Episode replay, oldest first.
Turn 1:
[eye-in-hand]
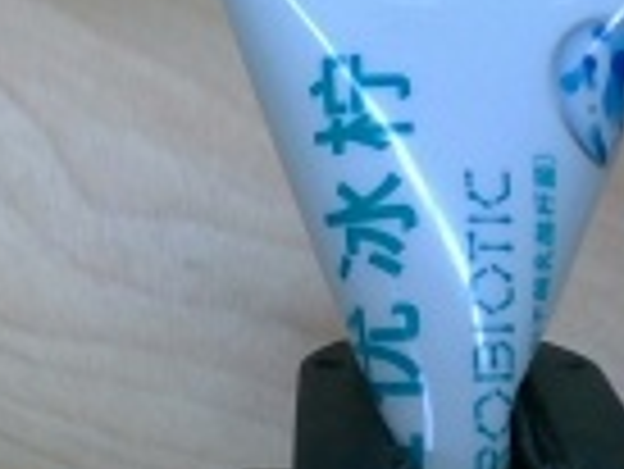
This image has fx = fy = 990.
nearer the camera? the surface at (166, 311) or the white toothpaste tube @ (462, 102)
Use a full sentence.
Depth-wise, of the surface at (166, 311) and the white toothpaste tube @ (462, 102), the nearer is the white toothpaste tube @ (462, 102).
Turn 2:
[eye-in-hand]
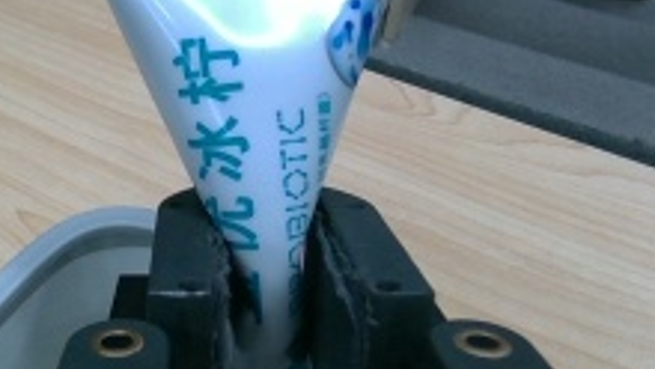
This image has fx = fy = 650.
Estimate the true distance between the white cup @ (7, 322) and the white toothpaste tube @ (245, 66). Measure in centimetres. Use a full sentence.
The distance separating the white cup @ (7, 322) and the white toothpaste tube @ (245, 66) is roughly 8.5 cm.
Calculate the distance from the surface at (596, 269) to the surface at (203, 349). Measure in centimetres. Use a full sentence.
Measured in 3D, the distance from the surface at (596, 269) to the surface at (203, 349) is 25.8 cm.
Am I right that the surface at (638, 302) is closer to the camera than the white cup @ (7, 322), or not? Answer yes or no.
no
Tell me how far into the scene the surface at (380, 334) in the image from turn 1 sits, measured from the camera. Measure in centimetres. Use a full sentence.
Seen from the camera, the surface at (380, 334) in the image from turn 1 lies at a depth of 8.2 cm.
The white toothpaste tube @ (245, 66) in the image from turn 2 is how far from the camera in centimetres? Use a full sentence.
The estimated depth of the white toothpaste tube @ (245, 66) in the image from turn 2 from the camera is 7.6 cm.
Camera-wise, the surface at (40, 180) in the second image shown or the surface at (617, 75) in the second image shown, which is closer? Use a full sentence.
Between the surface at (40, 180) in the second image shown and the surface at (617, 75) in the second image shown, the one more in the foreground is the surface at (40, 180) in the second image shown.
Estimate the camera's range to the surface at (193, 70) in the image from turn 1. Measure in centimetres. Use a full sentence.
Relative to the camera, the surface at (193, 70) in the image from turn 1 sits at a depth of 18.1 cm.
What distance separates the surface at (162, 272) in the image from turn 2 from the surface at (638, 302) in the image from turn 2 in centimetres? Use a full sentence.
A straight line from the surface at (162, 272) in the image from turn 2 to the surface at (638, 302) in the image from turn 2 would be 26.0 cm long.
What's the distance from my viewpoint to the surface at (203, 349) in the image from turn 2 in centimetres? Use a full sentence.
The distance between the lens and the surface at (203, 349) in the image from turn 2 is 7.4 cm.
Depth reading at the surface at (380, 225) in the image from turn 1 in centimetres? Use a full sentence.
The surface at (380, 225) in the image from turn 1 is at a depth of 8.0 cm.
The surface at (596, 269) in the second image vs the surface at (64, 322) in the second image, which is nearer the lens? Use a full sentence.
Checking the surface at (596, 269) in the second image against the surface at (64, 322) in the second image, the one with less depth is the surface at (64, 322) in the second image.
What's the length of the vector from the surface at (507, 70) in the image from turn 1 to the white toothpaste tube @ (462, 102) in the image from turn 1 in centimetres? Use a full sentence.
The 3D distance between the surface at (507, 70) in the image from turn 1 and the white toothpaste tube @ (462, 102) in the image from turn 1 comes to 0.4 cm.
